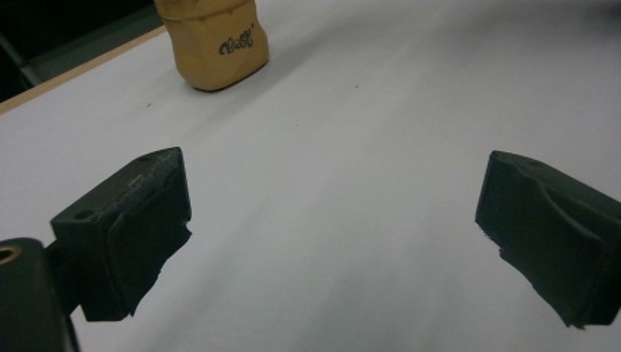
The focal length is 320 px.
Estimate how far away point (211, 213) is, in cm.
17.6
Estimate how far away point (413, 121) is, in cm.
20.6
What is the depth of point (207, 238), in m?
0.165
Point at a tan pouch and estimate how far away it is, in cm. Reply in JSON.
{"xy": [218, 38], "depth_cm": 24.6}
